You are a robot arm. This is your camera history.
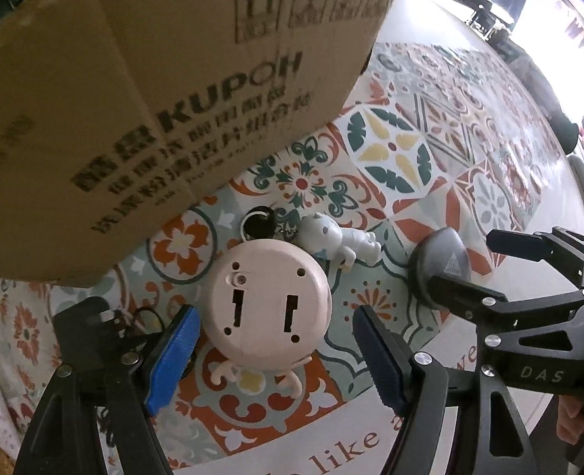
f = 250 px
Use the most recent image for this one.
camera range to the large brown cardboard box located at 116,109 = 5.4 centimeters
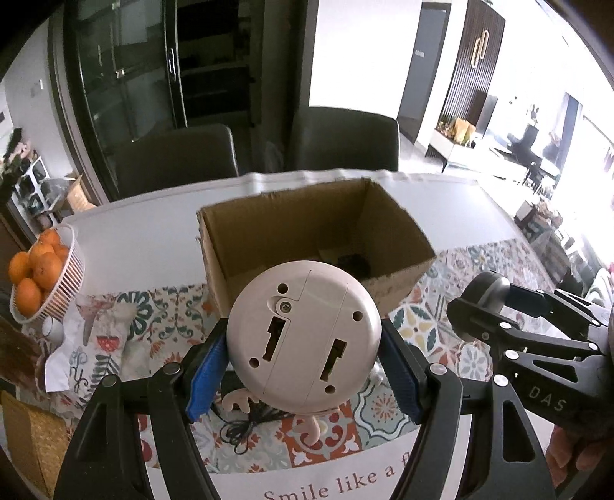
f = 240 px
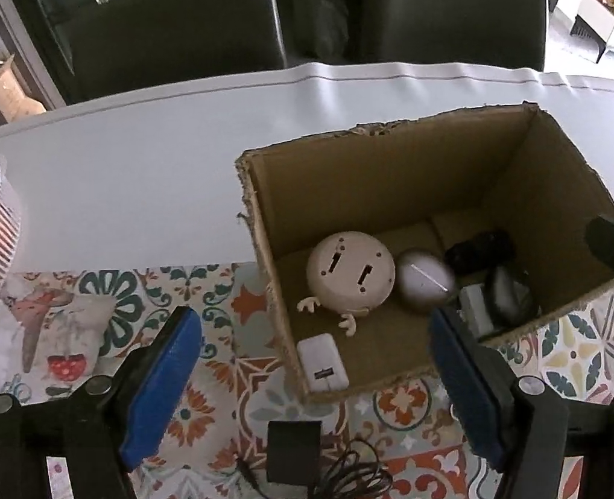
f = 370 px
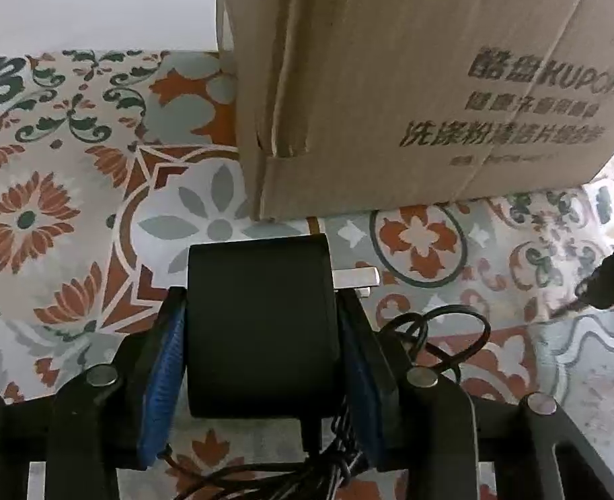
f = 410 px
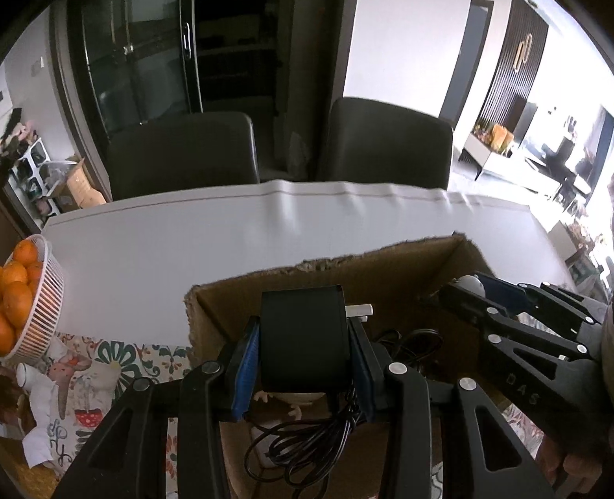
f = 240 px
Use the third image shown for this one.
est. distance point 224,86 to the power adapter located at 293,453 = 45.8 centimeters
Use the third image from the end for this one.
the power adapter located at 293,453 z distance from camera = 25.2 centimeters
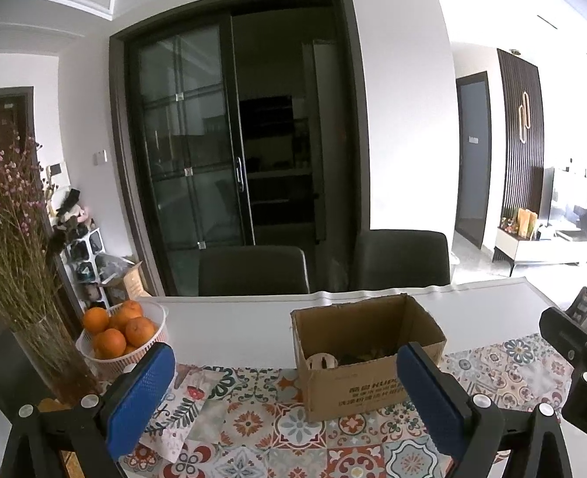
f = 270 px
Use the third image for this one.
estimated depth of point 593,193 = 20.6 centimeters
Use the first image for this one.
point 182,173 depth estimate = 11.4 centimeters
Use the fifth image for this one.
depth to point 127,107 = 92.5 centimeters
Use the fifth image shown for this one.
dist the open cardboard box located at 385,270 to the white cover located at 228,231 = 26.5 centimeters
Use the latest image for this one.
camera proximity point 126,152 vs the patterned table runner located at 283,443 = the patterned table runner located at 283,443
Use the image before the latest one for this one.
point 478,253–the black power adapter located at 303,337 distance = 17.8 centimeters
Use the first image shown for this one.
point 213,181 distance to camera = 14.8 centimeters
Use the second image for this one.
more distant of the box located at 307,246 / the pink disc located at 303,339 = the box
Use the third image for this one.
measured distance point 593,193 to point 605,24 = 255.2 centimeters
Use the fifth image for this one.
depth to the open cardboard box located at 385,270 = 18.9 centimeters
